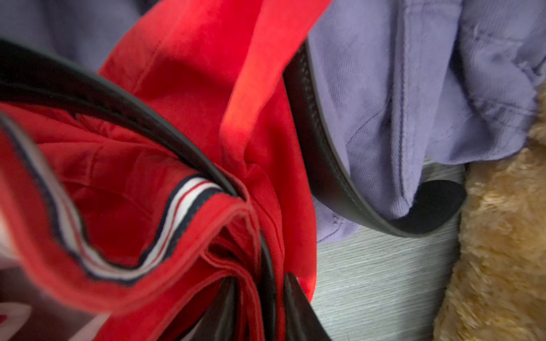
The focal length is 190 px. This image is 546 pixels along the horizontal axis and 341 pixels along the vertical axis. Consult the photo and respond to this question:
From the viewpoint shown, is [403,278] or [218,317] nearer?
[218,317]

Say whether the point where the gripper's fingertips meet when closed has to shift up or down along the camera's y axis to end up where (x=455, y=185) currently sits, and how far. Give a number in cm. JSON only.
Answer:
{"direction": "up", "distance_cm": 4.1}

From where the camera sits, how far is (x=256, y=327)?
75 millimetres

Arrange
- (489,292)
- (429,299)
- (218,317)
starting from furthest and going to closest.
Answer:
1. (429,299)
2. (489,292)
3. (218,317)

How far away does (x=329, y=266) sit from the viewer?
165 mm

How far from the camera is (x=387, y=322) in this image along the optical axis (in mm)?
167

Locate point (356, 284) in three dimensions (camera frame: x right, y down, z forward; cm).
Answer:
(8.0, 9.1, 16.6)

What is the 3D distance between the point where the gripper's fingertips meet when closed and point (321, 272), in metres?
0.09

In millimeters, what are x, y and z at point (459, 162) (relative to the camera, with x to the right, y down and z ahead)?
(139, -6, 136)

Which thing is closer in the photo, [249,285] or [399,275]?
[249,285]

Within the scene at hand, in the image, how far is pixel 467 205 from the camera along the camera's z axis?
0.15 m

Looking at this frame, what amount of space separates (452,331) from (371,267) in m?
0.07

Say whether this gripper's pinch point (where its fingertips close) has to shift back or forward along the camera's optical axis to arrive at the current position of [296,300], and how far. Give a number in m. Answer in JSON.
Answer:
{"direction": "back", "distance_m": 0.024}

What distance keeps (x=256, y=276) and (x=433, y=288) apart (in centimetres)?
18.0

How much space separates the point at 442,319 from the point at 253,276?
0.19 metres

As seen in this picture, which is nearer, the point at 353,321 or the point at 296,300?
the point at 296,300

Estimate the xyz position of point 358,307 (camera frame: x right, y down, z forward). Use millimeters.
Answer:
(83, 110, 167)

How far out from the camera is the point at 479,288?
141 millimetres

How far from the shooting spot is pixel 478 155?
0.12 meters

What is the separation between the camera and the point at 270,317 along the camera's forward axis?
78 mm

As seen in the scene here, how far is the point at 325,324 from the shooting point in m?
0.17

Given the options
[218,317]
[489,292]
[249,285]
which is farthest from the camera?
[489,292]

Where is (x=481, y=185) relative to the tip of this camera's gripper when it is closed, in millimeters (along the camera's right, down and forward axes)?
(156, -41, 43)

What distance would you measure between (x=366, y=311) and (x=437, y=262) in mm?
72

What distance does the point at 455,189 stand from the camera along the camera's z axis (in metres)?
0.14

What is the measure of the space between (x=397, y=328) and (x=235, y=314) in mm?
182

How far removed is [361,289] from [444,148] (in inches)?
4.82
